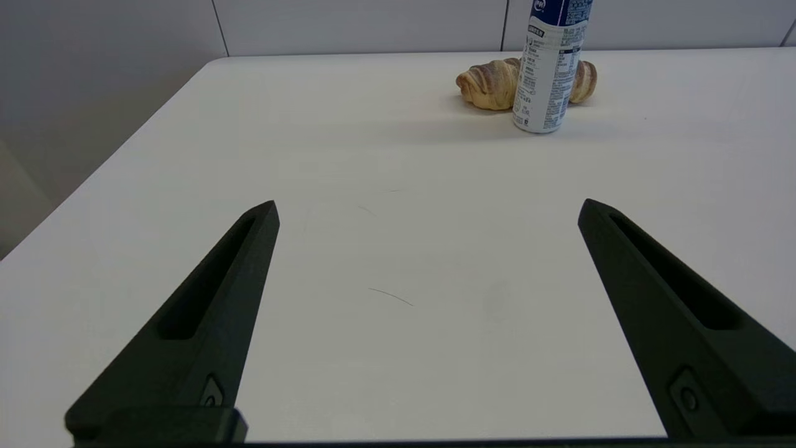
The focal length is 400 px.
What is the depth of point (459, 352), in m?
0.217
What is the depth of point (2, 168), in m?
0.679
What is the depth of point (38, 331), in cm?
23.4
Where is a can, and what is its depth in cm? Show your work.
Pixel: (551, 88)
Endpoints: (522, 59), (576, 68)
Span in the image = sqrt((576 - 522)^2 + (68 - 59)^2) = 55 px
Physical span: about 4.8 cm
Distance = focal length * physical span / span in the image = 400 * 4.8 / 55 = 34.9 cm
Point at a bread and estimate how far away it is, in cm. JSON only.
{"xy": [487, 81], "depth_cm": 41.1}
